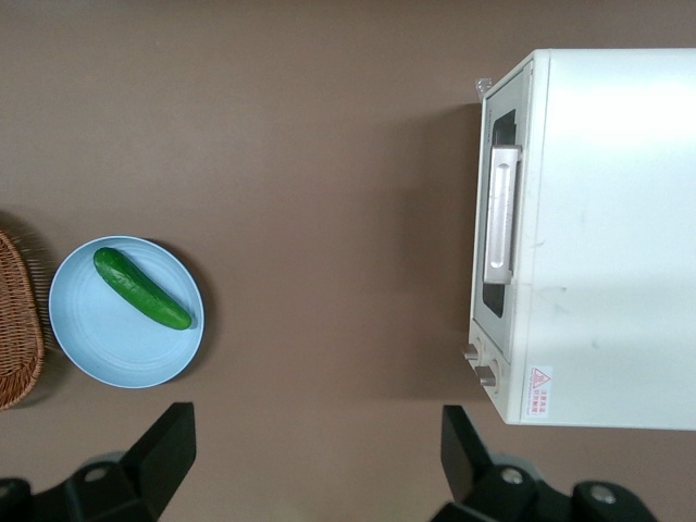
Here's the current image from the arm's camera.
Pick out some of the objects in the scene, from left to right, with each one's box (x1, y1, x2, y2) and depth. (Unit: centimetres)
brown wicker basket: [0, 231, 45, 410], 62.9 cm
light blue plate: [49, 236, 204, 388], 62.8 cm
green cucumber: [94, 247, 192, 331], 58.0 cm
white toaster oven: [465, 49, 696, 430], 39.6 cm

